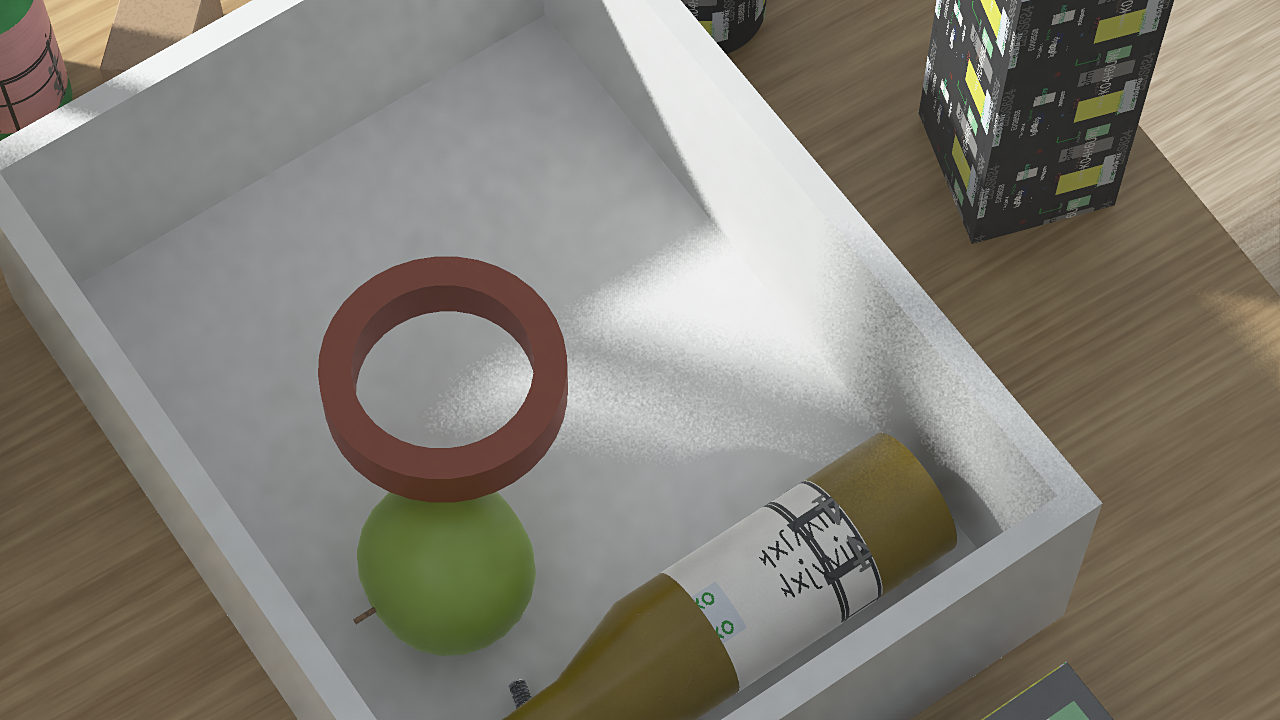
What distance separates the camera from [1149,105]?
84.94 inches

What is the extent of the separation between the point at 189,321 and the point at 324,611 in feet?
0.520

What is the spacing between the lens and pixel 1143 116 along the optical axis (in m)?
2.153

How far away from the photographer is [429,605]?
119.5 centimetres

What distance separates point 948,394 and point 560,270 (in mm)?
220

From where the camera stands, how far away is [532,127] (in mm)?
1373

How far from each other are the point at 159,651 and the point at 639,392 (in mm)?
242

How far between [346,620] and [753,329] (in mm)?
229

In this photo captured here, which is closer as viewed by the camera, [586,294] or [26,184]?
[26,184]

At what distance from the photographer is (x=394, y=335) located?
4.341 feet

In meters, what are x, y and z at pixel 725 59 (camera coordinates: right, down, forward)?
(0.037, -0.130, 1.252)

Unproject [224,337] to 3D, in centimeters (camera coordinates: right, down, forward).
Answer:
(-19.0, -1.0, 132.3)

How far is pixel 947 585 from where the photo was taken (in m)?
1.141

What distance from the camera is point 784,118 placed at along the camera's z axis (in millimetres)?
1379

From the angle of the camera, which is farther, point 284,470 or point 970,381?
point 284,470

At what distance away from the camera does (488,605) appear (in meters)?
1.200

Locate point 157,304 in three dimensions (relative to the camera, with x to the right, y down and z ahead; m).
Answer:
(-0.222, -0.026, 1.331)

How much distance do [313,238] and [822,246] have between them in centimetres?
25.4

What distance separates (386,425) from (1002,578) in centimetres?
30.4

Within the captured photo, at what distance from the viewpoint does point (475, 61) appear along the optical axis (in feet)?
4.560
